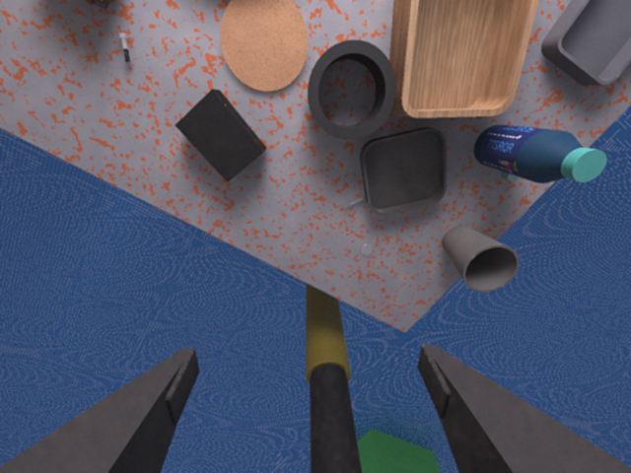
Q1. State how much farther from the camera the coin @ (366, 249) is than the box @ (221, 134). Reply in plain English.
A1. Just about 11.0 centimetres.

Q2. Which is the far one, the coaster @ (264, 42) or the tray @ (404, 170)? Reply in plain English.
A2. The tray is deeper.

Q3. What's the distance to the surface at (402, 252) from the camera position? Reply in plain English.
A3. 45.9 centimetres, roughly.

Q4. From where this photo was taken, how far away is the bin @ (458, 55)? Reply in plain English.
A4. 34.0 centimetres.

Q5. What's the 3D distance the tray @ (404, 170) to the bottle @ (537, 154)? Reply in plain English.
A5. 15.0 centimetres

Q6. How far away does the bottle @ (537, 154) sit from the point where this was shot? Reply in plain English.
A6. Its depth is about 28.8 centimetres.

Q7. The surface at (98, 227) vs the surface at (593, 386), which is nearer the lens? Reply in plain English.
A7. Looks like the surface at (98, 227).

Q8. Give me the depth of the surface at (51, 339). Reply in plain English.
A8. The depth is 156.7 centimetres.

